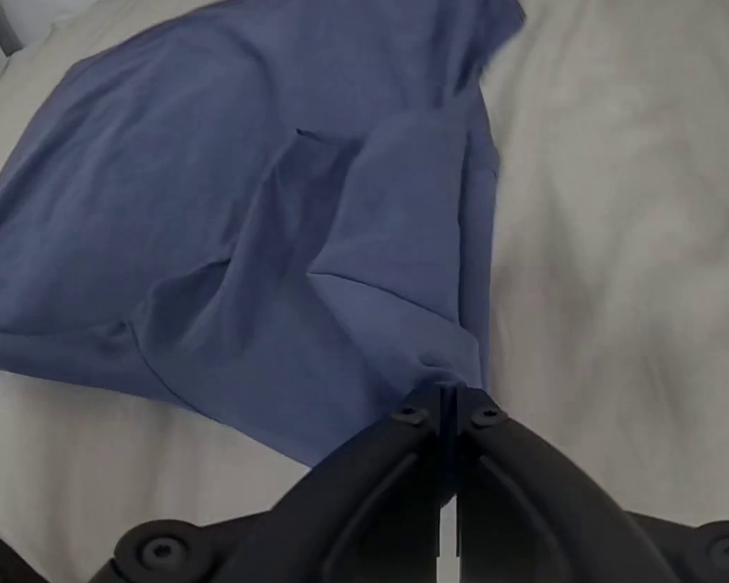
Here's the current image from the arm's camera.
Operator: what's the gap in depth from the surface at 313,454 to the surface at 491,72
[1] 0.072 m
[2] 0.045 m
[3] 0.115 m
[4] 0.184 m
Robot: 1
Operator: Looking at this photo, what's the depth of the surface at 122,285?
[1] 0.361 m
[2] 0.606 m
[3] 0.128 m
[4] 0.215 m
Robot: 4
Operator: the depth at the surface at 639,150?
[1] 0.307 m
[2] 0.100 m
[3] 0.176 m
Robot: 3
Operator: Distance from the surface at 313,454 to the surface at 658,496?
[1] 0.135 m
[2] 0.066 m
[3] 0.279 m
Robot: 1
